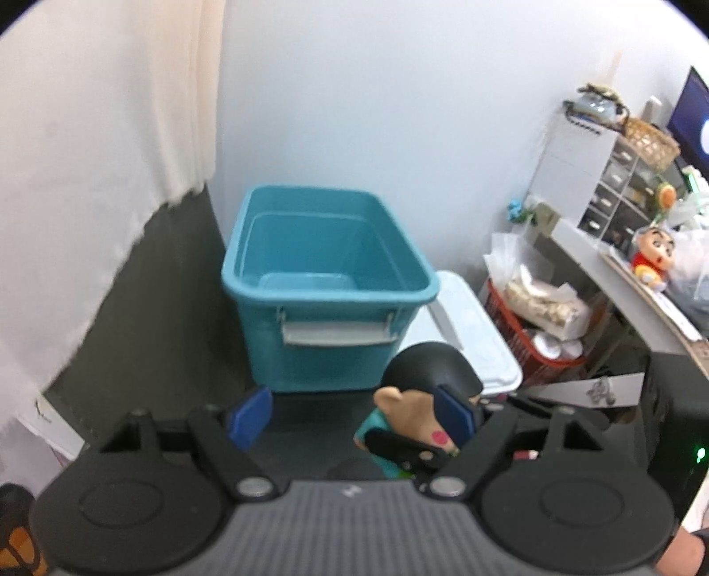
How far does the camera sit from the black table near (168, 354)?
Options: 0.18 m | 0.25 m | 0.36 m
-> 0.25 m
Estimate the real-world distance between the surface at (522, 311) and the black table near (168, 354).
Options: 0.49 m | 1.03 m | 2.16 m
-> 0.49 m
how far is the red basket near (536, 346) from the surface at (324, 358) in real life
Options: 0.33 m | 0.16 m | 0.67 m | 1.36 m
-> 0.33 m
